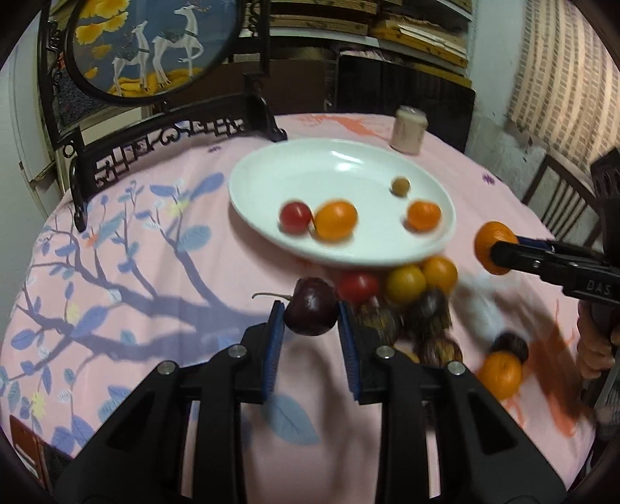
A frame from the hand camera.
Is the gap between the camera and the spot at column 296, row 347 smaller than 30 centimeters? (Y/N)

Y

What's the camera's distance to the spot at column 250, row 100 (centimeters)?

approximately 37.8 centimeters

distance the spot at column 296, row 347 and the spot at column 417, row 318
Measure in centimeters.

approximately 8.5 centimeters

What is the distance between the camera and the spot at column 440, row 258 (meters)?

approximately 0.184 meters

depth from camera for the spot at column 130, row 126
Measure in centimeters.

approximately 26.0 centimeters

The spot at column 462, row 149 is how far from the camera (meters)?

approximately 1.257 meters

